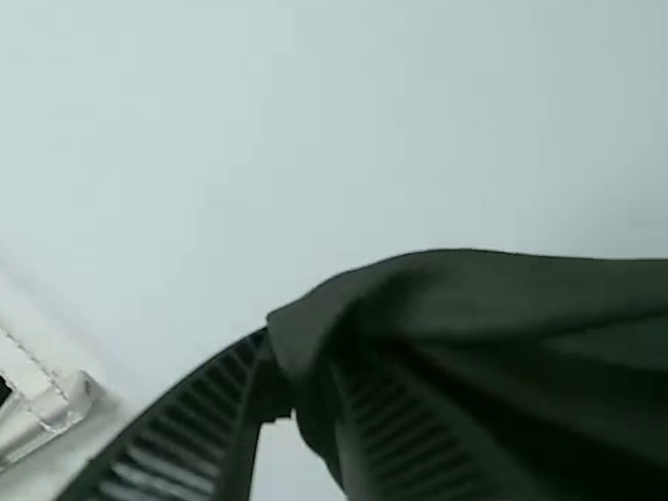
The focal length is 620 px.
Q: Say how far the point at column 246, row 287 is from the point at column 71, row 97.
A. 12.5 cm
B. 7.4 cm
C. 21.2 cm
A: C.
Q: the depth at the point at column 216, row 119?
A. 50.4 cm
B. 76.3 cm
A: A.
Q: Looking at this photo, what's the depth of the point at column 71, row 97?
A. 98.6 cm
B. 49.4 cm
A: B.
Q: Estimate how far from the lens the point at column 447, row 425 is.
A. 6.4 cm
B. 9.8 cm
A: B.
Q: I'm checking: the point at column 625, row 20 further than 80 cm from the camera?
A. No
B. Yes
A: A.
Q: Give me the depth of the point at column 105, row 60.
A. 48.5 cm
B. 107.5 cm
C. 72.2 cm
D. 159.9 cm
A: A.
